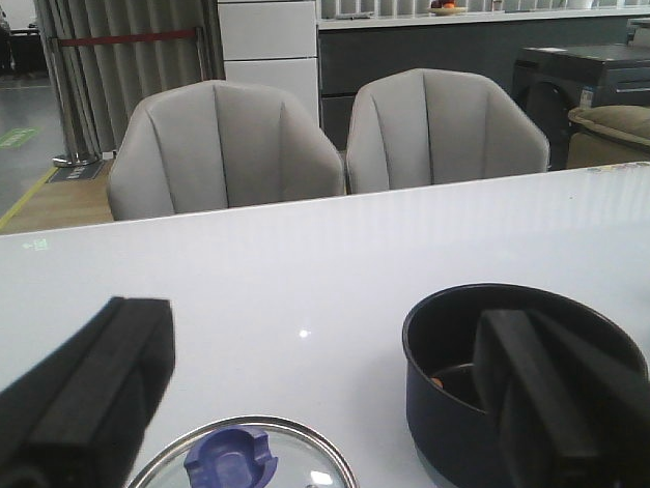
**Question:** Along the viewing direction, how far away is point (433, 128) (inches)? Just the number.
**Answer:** 49.3

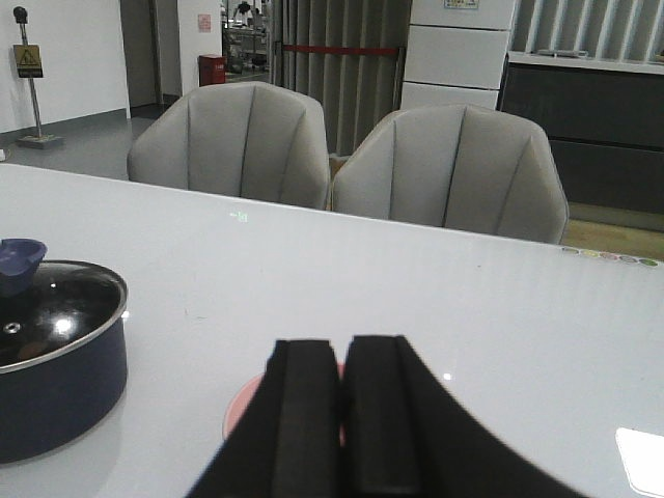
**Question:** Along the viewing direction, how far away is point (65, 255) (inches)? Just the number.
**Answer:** 27.8

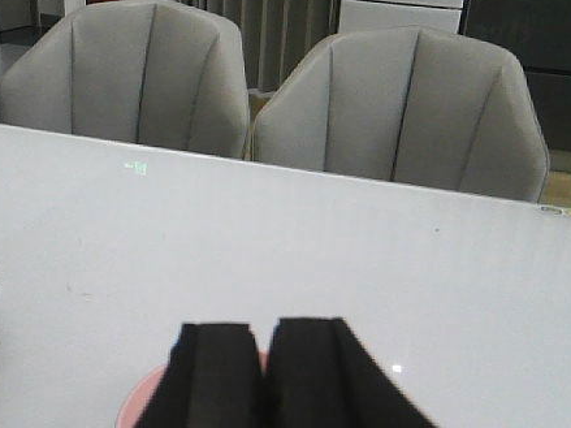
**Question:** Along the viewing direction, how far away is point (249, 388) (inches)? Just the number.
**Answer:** 4.0

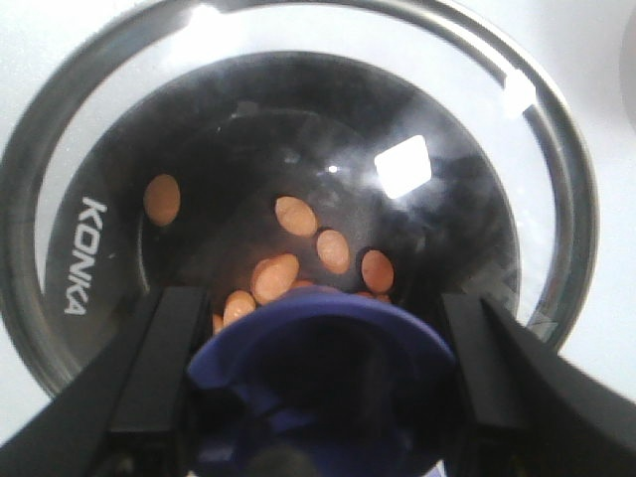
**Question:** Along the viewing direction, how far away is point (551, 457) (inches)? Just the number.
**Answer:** 3.0

